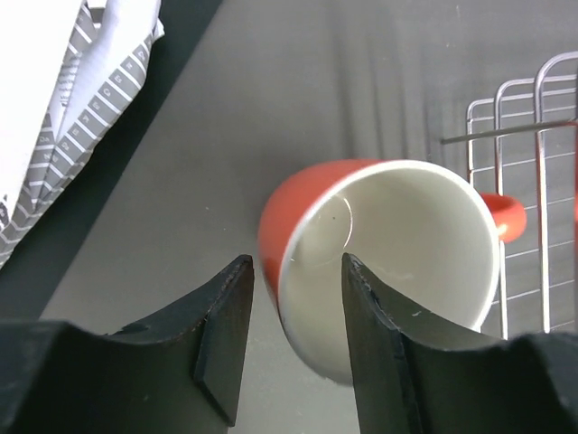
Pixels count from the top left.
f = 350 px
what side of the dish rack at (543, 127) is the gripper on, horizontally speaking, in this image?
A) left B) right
A) left
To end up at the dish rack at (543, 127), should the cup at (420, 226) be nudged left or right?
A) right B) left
A) right
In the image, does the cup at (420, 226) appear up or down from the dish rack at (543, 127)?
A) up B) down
B) down
